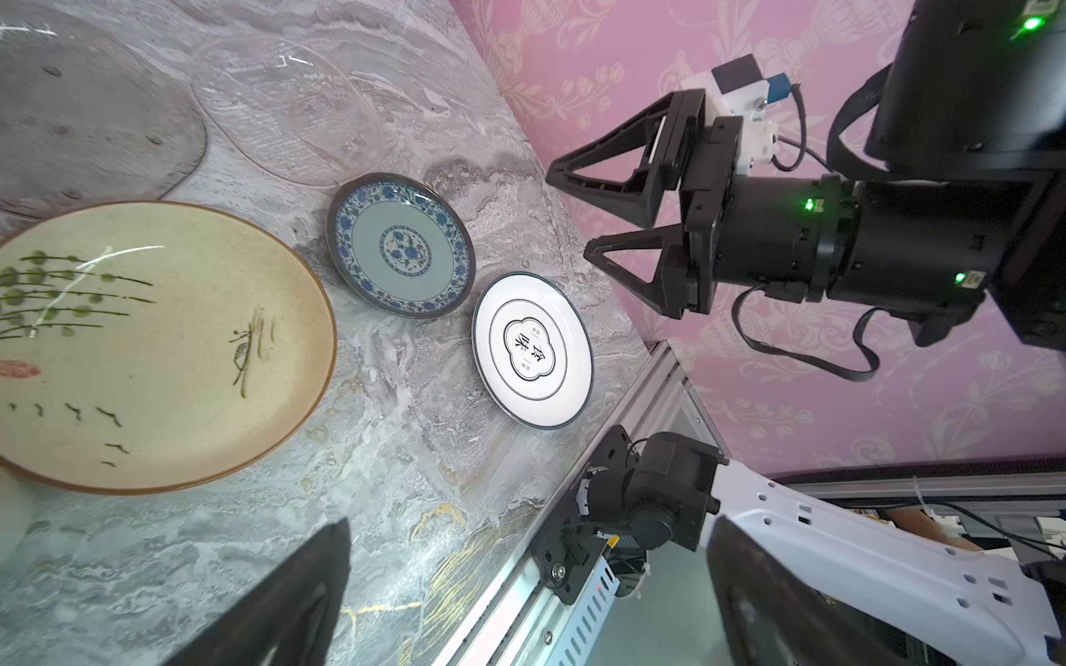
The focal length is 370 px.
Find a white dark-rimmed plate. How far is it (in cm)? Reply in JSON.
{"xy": [531, 336], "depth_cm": 46.2}
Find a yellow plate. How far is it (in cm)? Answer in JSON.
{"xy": [168, 331], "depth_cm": 25.6}
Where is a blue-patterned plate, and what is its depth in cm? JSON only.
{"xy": [401, 248], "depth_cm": 38.7}
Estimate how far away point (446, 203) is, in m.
0.425
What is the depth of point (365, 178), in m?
0.369
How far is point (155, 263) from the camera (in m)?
0.260
